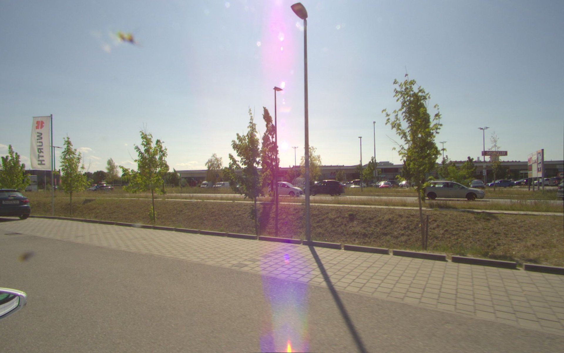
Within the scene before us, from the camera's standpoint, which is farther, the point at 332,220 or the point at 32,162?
the point at 32,162

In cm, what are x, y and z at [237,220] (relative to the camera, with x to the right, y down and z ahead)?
(-264, 219, 1705)

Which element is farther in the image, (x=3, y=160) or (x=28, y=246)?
(x=3, y=160)

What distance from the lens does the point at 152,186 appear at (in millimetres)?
16557

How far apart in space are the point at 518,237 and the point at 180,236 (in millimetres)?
11318

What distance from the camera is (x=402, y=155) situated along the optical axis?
1003cm

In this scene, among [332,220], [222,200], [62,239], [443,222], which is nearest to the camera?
[62,239]

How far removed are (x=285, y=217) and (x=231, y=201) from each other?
5.33m

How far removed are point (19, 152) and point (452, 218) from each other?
3039 cm

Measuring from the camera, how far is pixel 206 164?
51020 mm

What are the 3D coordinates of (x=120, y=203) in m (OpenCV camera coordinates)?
(-12.92, 1.63, 22.99)

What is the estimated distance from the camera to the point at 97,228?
10.2m

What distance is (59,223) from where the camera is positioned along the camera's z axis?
1150 cm

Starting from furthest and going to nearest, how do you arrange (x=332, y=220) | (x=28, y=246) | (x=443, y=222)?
(x=332, y=220)
(x=443, y=222)
(x=28, y=246)

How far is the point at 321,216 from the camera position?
1532cm

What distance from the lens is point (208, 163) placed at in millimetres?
51045

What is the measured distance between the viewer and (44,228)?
33.0 ft

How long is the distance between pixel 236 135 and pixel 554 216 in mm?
13471

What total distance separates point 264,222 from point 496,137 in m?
30.6

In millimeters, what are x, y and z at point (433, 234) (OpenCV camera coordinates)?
(6151, 2054, 11719)

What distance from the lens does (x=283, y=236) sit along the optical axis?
48.3ft

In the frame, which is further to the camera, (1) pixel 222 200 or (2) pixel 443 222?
(1) pixel 222 200

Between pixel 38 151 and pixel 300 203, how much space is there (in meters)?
20.3
